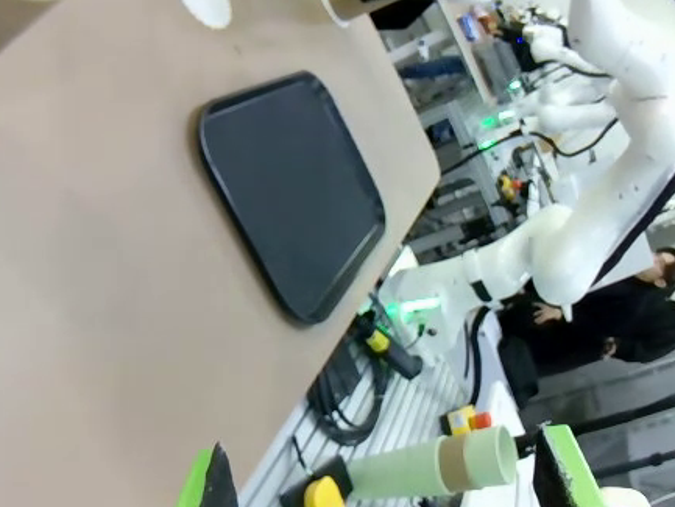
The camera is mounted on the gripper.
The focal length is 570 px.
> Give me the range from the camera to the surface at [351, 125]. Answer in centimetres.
88.0 centimetres
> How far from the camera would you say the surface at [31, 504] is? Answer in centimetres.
29.4 centimetres
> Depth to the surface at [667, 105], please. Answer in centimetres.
73.2 centimetres
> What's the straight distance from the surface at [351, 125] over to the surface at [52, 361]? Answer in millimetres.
638 millimetres
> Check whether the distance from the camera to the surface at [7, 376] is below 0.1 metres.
nope
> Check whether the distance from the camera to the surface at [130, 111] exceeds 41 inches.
nope
